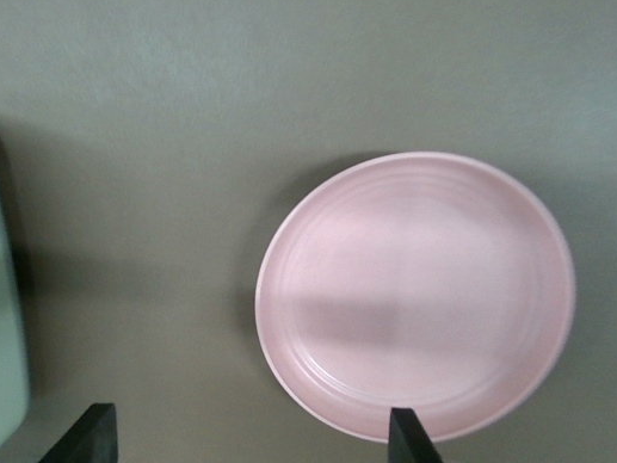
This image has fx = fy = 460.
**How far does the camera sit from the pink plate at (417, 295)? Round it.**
32 centimeters

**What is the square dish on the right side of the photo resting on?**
The dish is round, not square, and it rests on a plain grey surface.

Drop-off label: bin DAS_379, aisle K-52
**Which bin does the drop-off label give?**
The label gives bin DAS_379.

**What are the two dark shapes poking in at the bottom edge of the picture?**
The gripper's fingers

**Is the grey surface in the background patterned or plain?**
Plain, with no bold pattern

